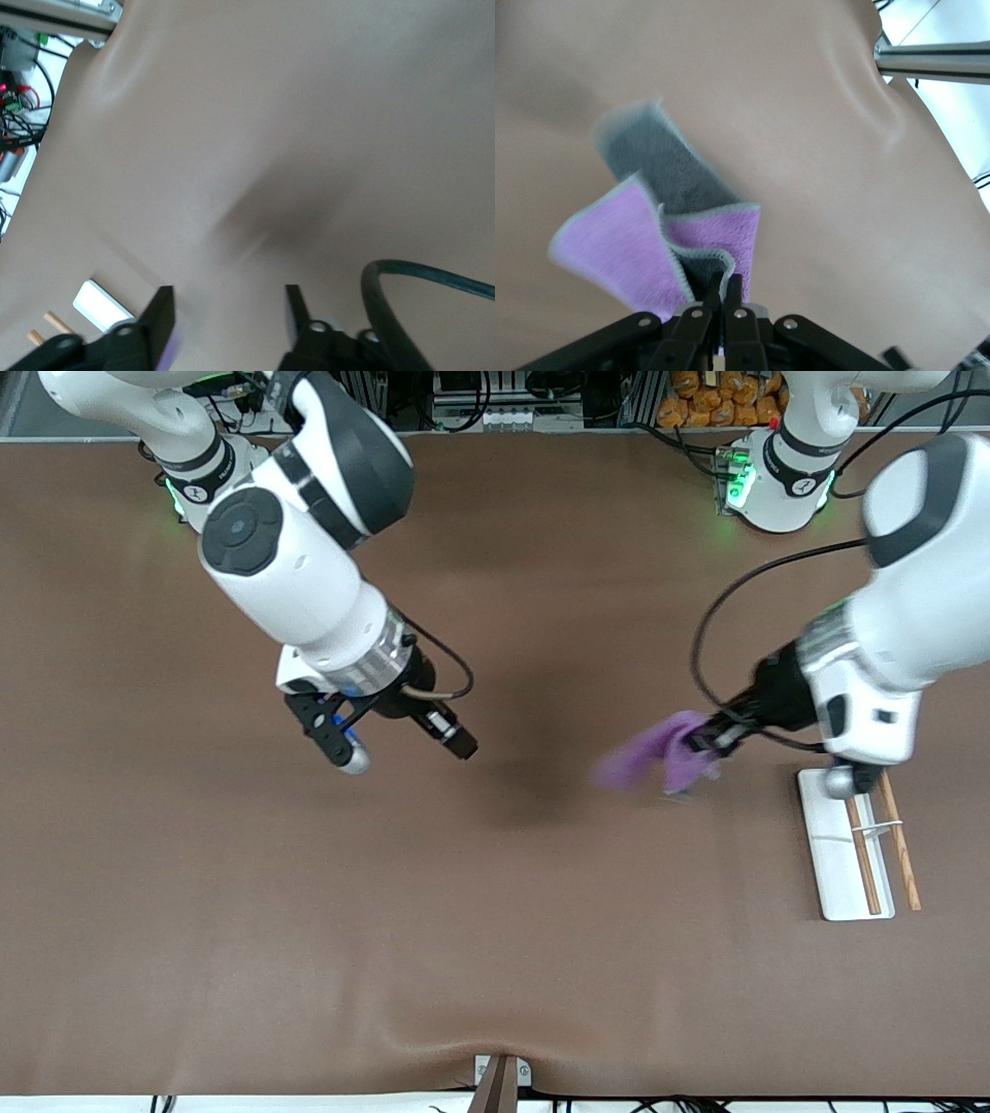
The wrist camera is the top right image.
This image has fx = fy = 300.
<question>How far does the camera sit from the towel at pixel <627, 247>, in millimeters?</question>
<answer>193 mm</answer>
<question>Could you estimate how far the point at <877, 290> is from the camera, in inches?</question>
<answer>32.1 in</answer>
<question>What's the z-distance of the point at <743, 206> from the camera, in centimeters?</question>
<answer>19.8 cm</answer>
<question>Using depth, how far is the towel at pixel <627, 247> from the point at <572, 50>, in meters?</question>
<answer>0.348 m</answer>
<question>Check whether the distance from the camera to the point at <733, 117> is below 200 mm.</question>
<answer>No</answer>
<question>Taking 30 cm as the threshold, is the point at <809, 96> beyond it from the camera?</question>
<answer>Yes</answer>
